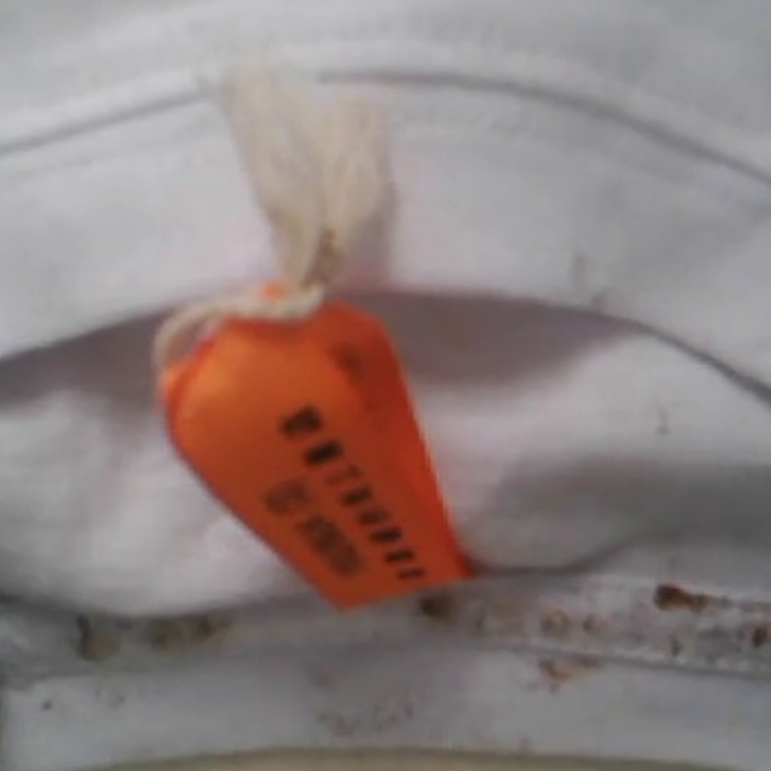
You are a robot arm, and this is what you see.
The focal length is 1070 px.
Does reaching the T-shirt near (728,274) mean moving the hand left or right?
Right.
How far should you strafe to line up with the orange tag?
Left by 1.0 cm.
What distance separates the orange tag from the camera?
About 9.2 cm.
